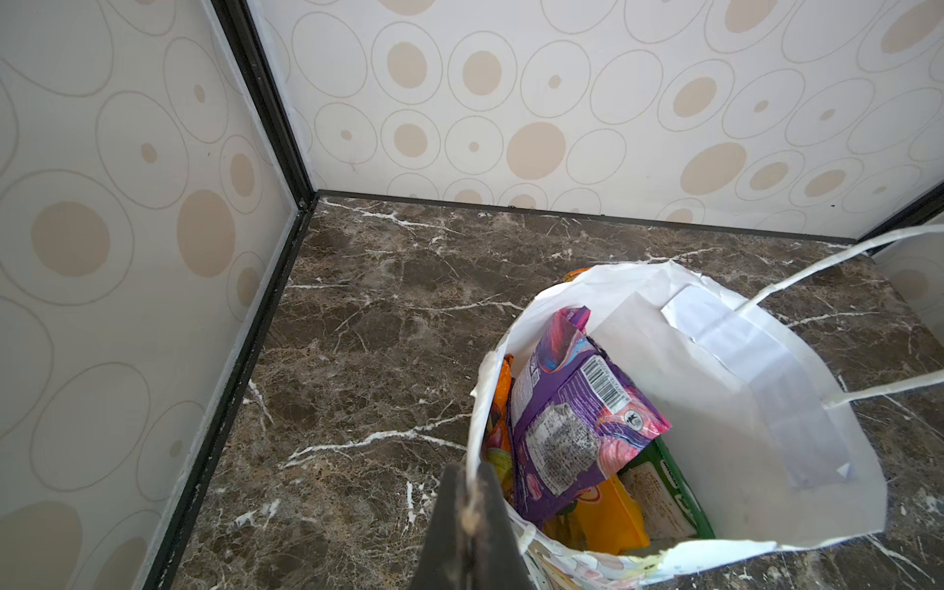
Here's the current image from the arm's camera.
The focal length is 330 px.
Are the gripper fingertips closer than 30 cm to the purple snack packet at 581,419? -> yes
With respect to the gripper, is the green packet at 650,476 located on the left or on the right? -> right
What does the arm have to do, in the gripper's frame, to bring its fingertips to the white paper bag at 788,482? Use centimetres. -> right 20.8 cm; down 10.9 cm; forward 7.5 cm
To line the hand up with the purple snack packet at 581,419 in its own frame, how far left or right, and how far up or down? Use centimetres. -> right 8.0 cm; down 8.5 cm
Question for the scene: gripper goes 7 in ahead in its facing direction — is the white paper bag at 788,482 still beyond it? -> no
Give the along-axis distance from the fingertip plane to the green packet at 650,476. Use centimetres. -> 13.2 cm
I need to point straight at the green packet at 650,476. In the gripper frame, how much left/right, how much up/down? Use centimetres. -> right 16.5 cm; down 17.9 cm
